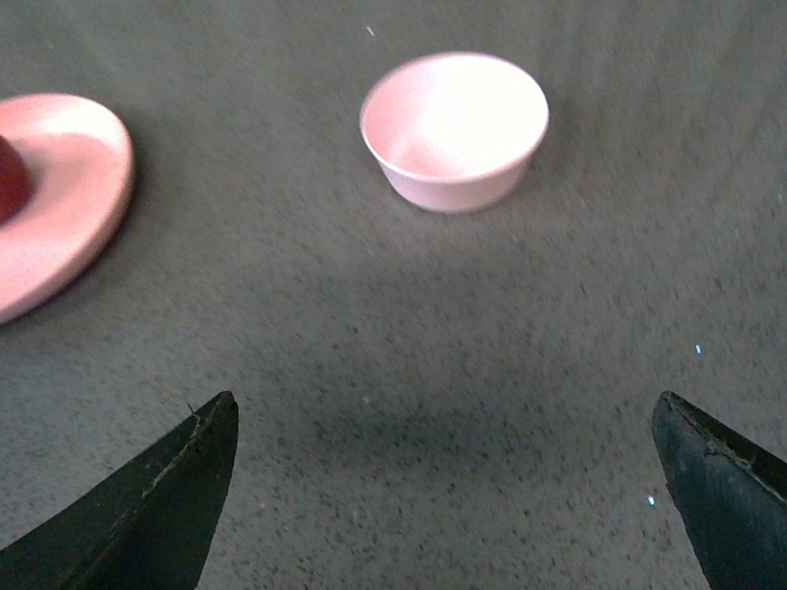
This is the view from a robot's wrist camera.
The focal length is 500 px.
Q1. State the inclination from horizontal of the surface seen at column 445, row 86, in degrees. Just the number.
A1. 69

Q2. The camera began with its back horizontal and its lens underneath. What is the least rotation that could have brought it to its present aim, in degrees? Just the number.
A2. 32

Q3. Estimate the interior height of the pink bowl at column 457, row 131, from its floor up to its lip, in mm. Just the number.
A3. 42

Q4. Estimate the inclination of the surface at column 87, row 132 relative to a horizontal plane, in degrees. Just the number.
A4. 45

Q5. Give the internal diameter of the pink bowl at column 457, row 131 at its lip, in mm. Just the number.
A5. 115

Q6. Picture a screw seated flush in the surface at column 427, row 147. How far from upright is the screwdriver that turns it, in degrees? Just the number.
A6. 3

